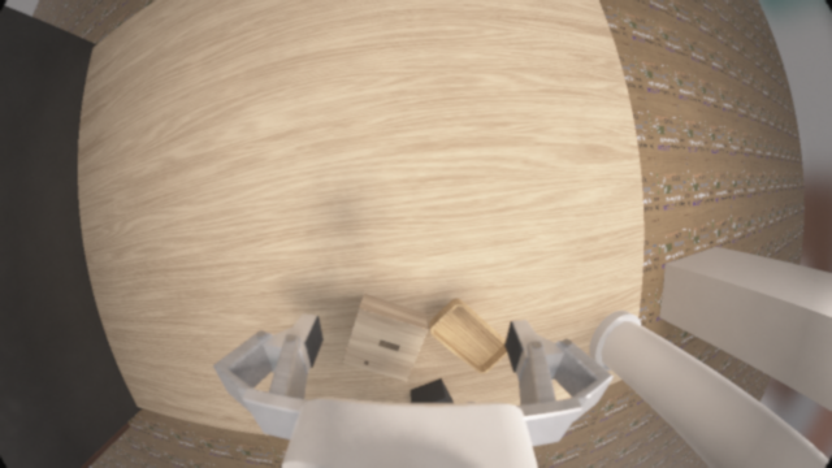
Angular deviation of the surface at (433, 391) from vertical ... 0°
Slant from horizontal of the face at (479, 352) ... 0°
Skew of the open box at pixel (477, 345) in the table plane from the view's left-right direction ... 44°
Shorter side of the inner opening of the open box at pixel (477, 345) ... 0.043m
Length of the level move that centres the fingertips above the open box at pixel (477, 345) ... 0.117m
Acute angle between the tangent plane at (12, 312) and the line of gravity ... 0°
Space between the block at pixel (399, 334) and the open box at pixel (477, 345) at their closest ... 0.009m
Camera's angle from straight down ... 7°
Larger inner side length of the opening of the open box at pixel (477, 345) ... 0.088m
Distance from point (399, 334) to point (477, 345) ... 0.108m
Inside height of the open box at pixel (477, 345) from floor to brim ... 0.015m
